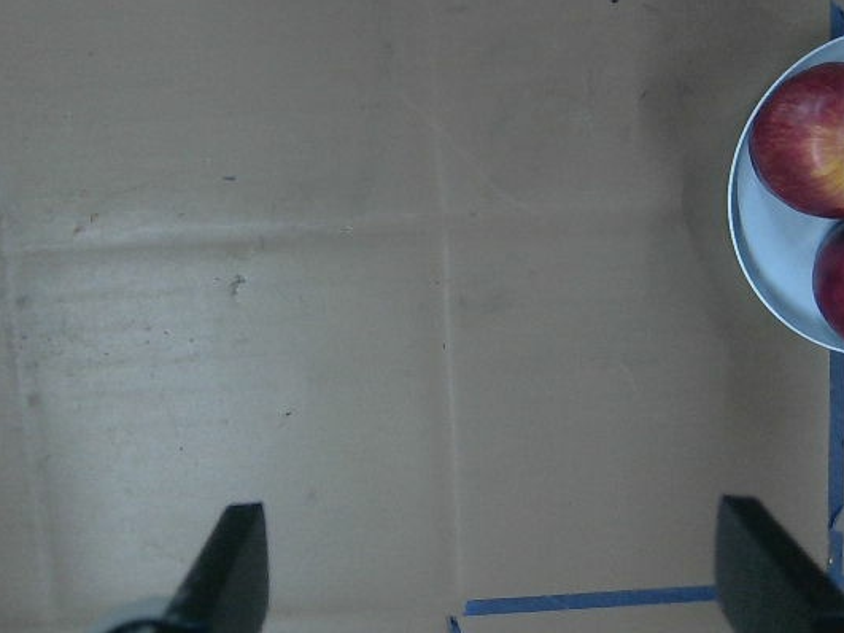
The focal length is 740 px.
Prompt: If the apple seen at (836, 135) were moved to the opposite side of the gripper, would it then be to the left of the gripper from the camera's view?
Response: yes

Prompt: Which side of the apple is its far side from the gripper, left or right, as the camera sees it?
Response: right

